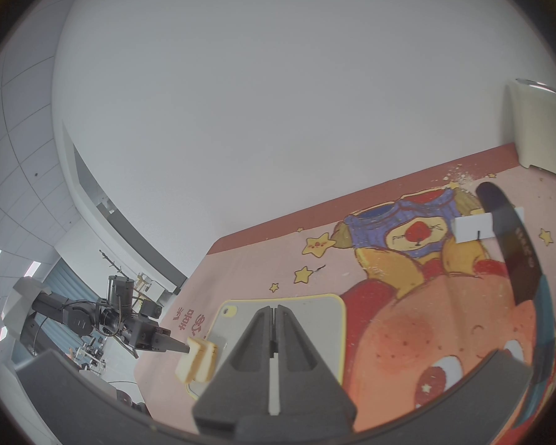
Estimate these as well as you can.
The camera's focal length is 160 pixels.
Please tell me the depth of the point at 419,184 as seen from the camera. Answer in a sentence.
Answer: It's 10.2 inches away.
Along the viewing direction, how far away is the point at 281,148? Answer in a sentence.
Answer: The depth is 14.4 inches.
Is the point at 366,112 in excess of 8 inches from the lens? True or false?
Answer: True
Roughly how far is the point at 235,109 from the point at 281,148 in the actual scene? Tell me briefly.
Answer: About 5.7 inches.
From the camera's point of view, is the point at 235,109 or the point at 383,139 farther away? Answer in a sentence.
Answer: That's the point at 235,109.
